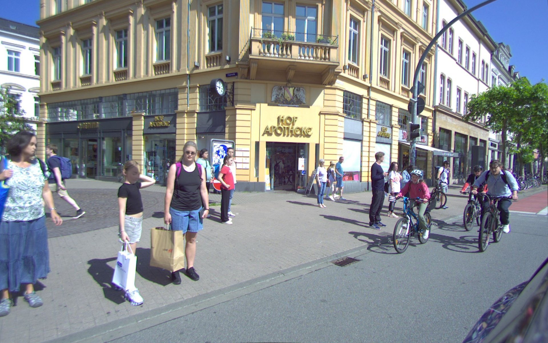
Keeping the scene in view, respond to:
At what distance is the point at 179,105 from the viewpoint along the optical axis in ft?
48.4

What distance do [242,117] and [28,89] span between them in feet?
99.5

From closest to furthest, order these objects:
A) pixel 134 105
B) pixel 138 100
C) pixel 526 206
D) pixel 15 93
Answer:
pixel 526 206 < pixel 138 100 < pixel 134 105 < pixel 15 93

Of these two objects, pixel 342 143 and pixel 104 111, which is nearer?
pixel 342 143

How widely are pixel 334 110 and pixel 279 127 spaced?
279cm

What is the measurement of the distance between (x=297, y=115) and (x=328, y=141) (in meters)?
1.96

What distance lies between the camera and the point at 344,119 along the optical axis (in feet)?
46.5

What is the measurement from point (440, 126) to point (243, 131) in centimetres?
1719

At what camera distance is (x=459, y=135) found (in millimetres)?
26089

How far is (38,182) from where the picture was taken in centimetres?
285

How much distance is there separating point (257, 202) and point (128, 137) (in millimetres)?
10882

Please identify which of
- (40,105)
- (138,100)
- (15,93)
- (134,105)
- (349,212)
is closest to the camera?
(349,212)

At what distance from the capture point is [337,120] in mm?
13609

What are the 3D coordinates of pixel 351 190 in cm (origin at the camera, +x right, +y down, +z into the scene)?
(422, 112, 1472)

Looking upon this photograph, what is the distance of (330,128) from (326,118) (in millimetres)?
537

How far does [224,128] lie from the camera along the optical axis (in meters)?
13.6

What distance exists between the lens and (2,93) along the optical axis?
94.8 ft

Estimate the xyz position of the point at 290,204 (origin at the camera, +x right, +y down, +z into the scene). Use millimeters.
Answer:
(727, 1229, 10090)

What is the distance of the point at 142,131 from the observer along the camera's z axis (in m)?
15.9

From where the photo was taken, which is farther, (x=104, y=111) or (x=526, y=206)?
(x=104, y=111)

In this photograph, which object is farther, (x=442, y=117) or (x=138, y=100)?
(x=442, y=117)

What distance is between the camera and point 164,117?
599 inches

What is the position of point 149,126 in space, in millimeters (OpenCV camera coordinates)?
(-6700, -2227, 15691)
